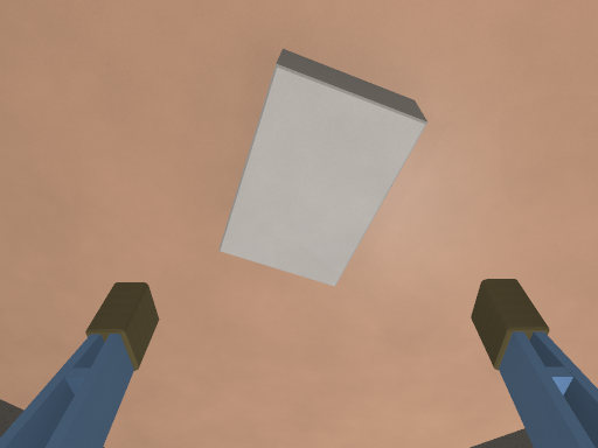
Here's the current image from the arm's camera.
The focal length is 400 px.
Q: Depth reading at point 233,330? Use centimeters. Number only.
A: 24.8
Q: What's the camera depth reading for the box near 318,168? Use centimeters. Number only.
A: 15.2
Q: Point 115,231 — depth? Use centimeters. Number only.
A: 20.9
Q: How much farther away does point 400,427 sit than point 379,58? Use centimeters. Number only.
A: 14.5
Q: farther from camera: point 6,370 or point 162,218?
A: point 6,370
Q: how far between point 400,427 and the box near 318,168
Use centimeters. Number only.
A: 23.8
